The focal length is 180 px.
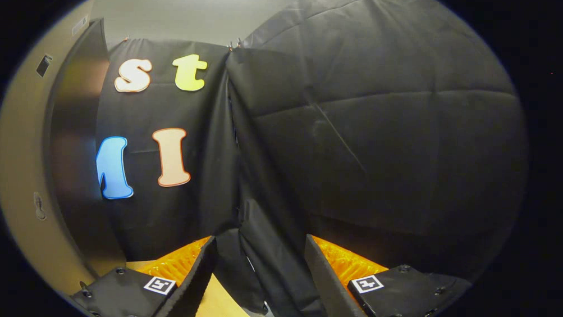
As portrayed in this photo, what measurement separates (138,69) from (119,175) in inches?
22.16

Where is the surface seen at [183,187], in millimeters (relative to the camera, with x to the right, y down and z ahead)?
(-469, 157, 762)

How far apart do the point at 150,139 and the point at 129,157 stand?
0.431 ft

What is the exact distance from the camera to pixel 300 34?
475mm

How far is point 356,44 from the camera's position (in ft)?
1.144

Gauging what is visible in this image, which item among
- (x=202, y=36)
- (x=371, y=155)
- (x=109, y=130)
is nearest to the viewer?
(x=371, y=155)

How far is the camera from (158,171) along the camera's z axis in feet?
2.179

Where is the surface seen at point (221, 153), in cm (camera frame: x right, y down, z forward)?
(-29.3, -2.8, 84.6)

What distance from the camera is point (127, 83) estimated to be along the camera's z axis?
20.03 inches

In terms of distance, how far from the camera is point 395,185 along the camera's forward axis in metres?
0.333

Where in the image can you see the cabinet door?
(74, 143)

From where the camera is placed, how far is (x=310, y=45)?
455 millimetres

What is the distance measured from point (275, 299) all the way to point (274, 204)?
781 mm

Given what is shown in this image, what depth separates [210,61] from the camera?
33.21 inches

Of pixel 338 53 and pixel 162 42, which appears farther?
pixel 162 42

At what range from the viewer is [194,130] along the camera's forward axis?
80.1 cm

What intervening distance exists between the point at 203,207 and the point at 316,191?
614mm

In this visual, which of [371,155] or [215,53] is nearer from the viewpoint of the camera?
[371,155]
